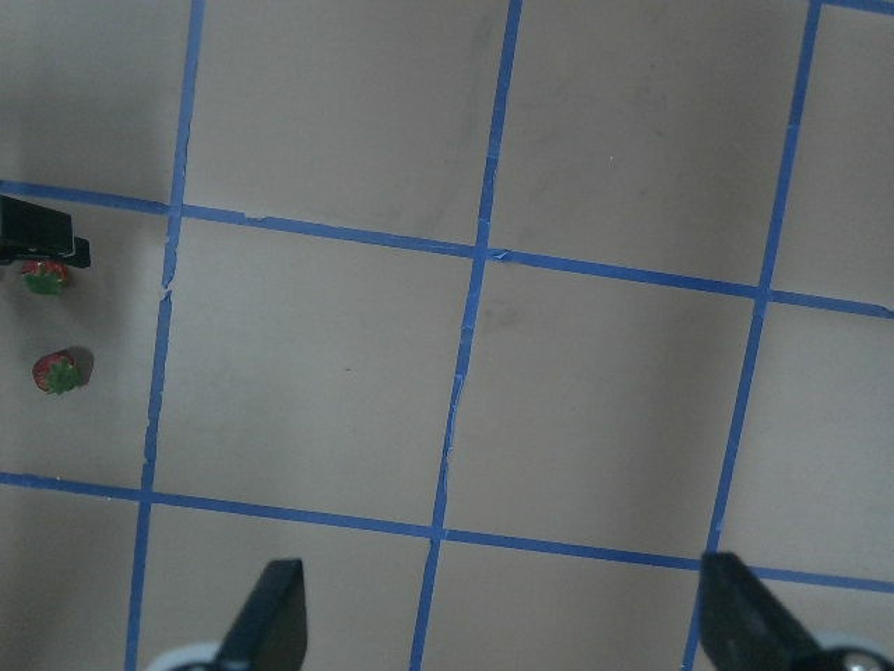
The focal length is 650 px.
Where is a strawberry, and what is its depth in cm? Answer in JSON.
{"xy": [57, 376], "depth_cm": 50.8}
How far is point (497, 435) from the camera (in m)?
0.55
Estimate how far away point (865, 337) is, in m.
0.54
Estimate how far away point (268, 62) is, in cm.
50.1
